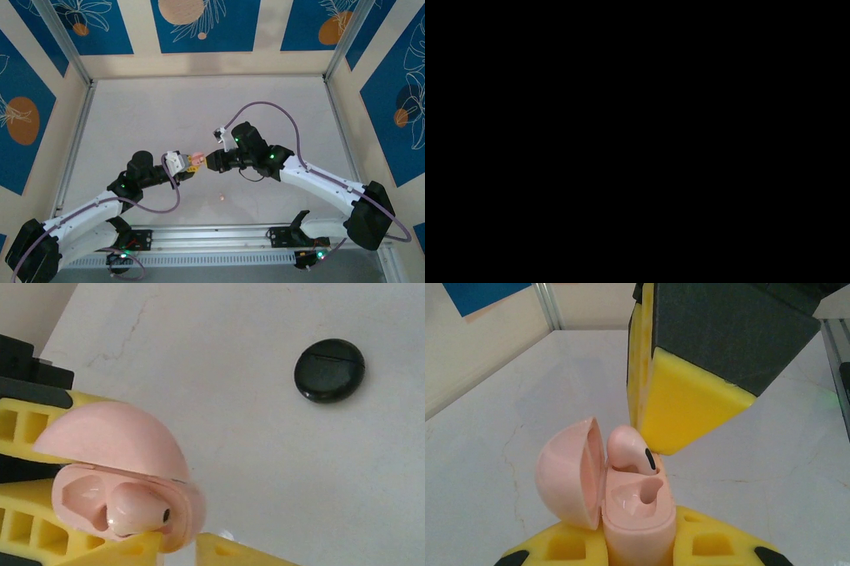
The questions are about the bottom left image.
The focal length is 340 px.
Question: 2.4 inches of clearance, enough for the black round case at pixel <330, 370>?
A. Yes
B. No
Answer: A.

